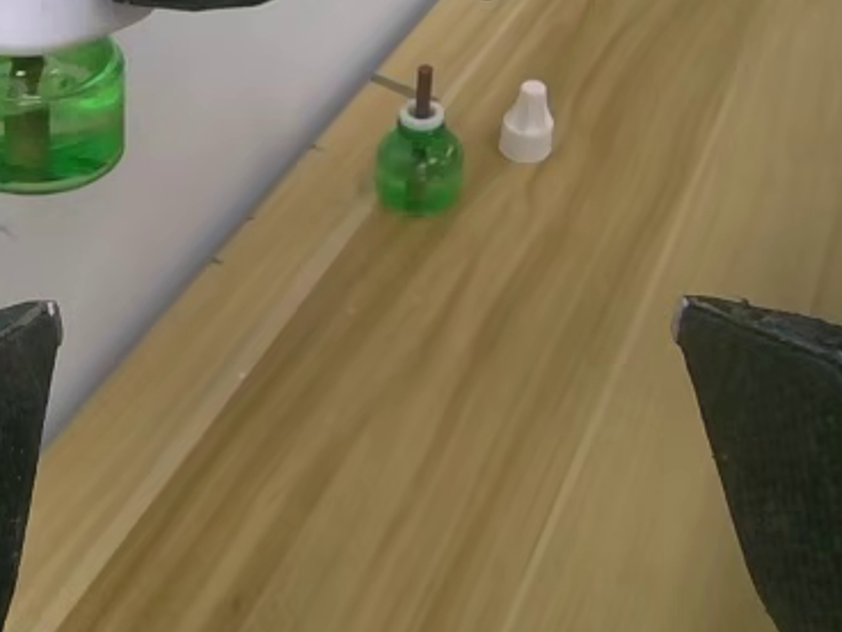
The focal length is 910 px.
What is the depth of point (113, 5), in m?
0.175
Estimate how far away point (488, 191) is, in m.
0.477
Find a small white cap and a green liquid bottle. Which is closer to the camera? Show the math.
Small white cap: pixel (529, 127), depth ≈ 48.1 cm
Green liquid bottle: pixel (30, 122), depth ≈ 19.1 cm
Compare the depths: 19.1 < 48.1
Closer to the camera: green liquid bottle
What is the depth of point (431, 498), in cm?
35.9
